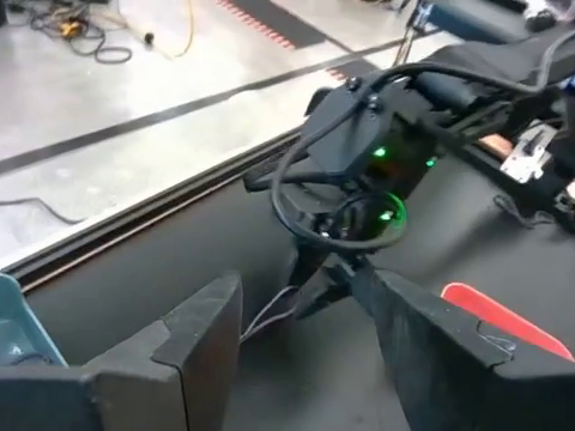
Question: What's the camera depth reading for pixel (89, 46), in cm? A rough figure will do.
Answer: 225

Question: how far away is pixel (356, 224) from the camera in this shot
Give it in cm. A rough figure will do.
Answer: 32

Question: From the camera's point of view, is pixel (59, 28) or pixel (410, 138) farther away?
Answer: pixel (59, 28)

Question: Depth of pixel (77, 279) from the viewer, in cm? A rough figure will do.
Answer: 39

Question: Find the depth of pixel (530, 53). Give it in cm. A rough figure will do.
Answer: 33

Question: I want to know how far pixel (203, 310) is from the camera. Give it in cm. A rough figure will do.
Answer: 8

